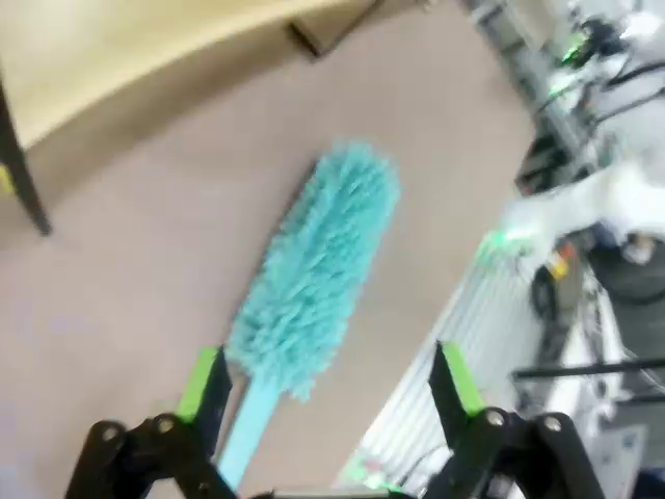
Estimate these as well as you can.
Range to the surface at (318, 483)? Approximately 37.9 cm.
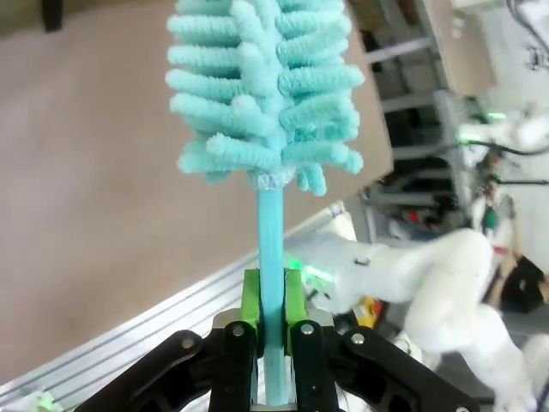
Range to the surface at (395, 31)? Approximately 227.5 cm.
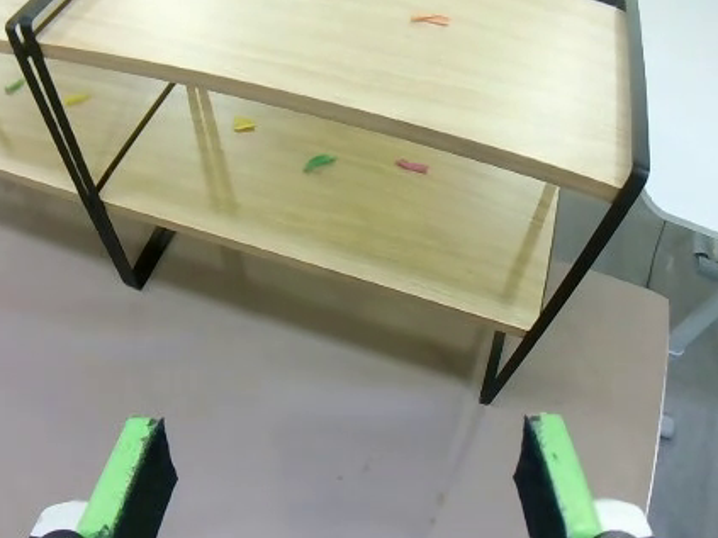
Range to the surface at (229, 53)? Approximately 36.5 cm.
